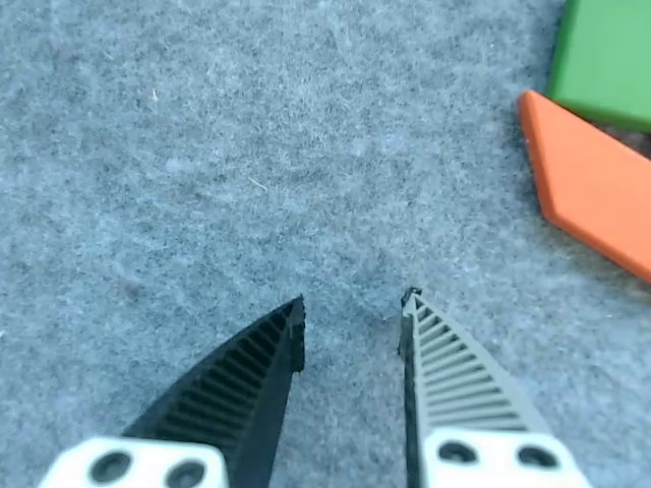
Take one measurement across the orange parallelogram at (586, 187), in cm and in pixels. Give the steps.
True size: about 2.6 cm
Edge pixels: (561, 228), (616, 139)
Apparent size = sqrt((616 - 561)^2 + (228 - 139)^2) = 105 px
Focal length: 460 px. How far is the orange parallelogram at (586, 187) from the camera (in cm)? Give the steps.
Distance from the camera = focal length * true size / apparent size = 460 * 2.6 / 105 = 11.4 cm
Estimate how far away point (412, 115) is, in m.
0.131
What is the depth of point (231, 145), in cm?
13.5
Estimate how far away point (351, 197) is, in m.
0.131
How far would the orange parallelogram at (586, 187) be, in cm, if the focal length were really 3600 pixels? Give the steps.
Distance from the camera = focal length * true size / apparent size = 3600 * 2.6 / 105 = 89.1 cm
